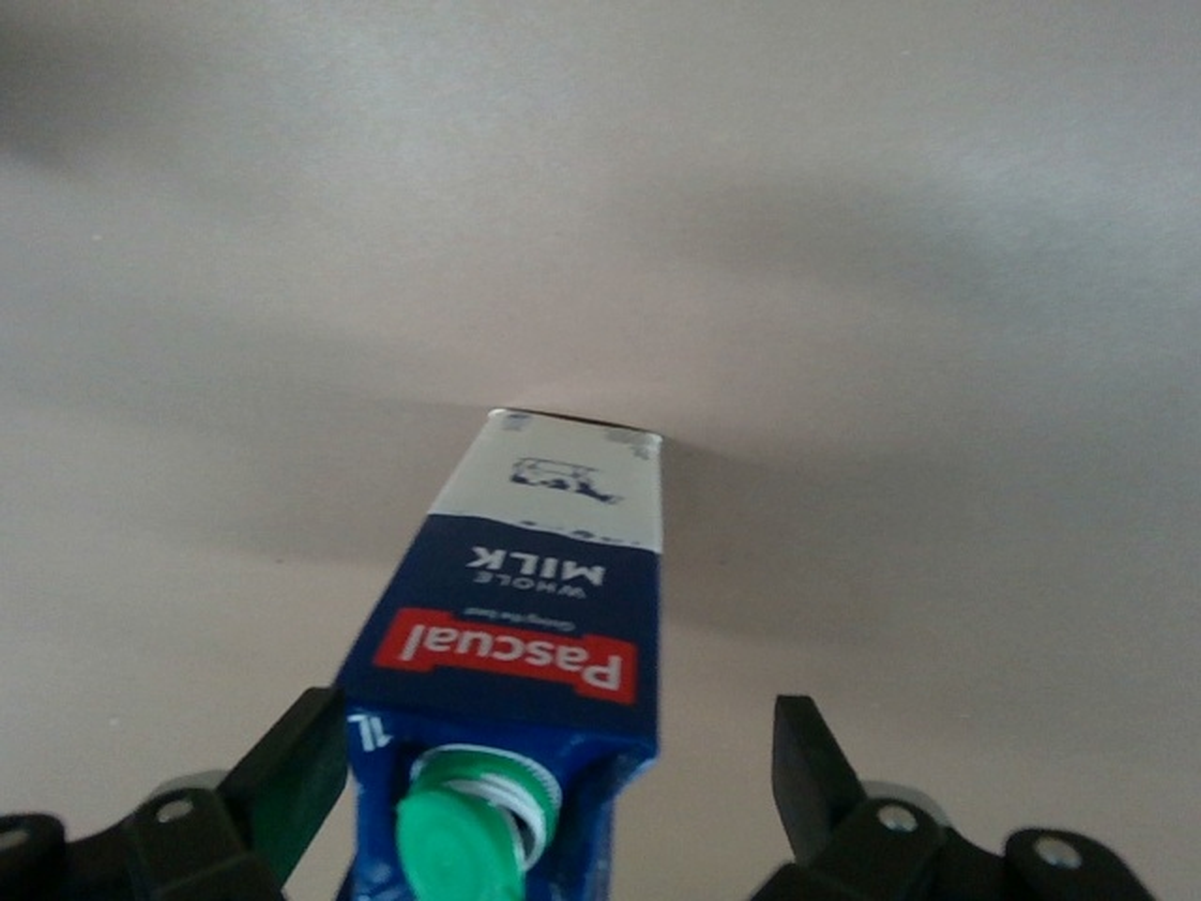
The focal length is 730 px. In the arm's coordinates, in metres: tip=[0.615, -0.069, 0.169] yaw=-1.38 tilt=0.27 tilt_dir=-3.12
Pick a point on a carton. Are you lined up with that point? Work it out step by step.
Carton: at (507, 648)
Going straight down, the gripper lands at: (560, 733)
Gap right in the image ≈ -0.012 m
Gap up in the image ≈ 0.016 m
Image right, in the arm's axes = (cos(yaw), sin(yaw)) = (cos(-1.38), sin(-1.38)) = (0.190, -0.982)
Image up, in the arm's axes = (-sin(yaw), cos(yaw)) = (0.982, 0.190)
Move = gap right · image right + gap up · image up = -0.012 · (0.190, -0.982) + 0.016 · (0.982, 0.190) = (0.013, 0.015) m
Goal = tip + move = (0.615, -0.069) + (0.013, 0.015) = (0.628, -0.054) m
Length of the move = √(0.013² + 0.015²) = 0.01985 m
Lined up (within 0.02 m)? 0.01985 < 0.02, so yes
